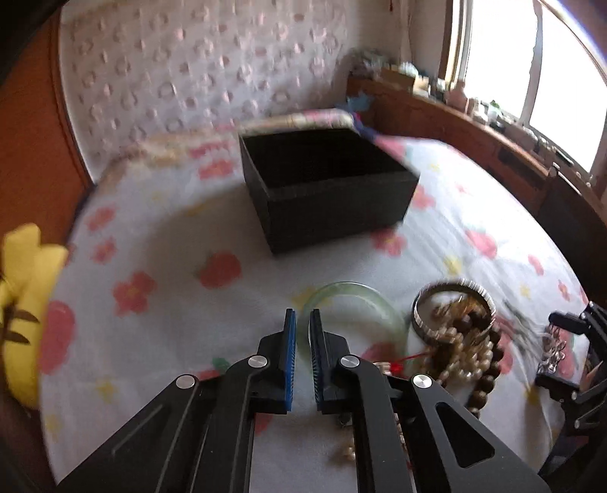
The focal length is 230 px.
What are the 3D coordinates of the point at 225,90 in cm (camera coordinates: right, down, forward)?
(-62.6, -134.7, 144.4)

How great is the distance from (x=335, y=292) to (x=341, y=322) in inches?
0.90

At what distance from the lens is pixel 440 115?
3.536ft

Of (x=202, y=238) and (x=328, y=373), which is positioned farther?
(x=202, y=238)

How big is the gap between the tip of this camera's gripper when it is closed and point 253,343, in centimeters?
3.5

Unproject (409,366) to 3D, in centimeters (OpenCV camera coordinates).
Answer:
(6.7, 6.9, 12.5)

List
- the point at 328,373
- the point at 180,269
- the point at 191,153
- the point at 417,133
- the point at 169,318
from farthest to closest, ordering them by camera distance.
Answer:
1. the point at 417,133
2. the point at 191,153
3. the point at 180,269
4. the point at 169,318
5. the point at 328,373

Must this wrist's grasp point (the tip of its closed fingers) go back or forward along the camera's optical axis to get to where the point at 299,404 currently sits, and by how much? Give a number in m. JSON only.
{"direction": "back", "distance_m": 0.019}

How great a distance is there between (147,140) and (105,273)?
1.220 m

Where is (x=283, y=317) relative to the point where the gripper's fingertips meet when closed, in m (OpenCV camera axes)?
(-0.013, 0.004, 0.017)

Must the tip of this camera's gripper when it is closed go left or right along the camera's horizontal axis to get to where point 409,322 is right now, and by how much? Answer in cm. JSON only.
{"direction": "right", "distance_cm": 7.4}

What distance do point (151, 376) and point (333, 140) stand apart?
0.279m

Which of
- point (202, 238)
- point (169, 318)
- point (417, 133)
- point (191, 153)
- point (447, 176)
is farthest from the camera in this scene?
point (417, 133)

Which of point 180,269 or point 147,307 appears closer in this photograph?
point 147,307

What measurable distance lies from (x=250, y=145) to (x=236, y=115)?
6.171 feet

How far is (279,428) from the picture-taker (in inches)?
4.02

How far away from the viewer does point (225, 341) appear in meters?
0.134

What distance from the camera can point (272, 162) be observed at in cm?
23.6

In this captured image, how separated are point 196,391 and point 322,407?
0.139 feet

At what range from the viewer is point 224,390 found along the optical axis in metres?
0.064

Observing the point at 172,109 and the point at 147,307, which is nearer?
the point at 147,307

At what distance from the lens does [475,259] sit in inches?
7.31

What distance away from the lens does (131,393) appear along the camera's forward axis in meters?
0.101

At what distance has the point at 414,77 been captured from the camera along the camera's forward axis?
3.737 feet

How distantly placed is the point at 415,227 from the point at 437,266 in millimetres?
49

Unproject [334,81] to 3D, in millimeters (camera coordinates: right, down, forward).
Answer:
(282, -1606, 1669)

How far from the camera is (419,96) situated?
1.151 meters
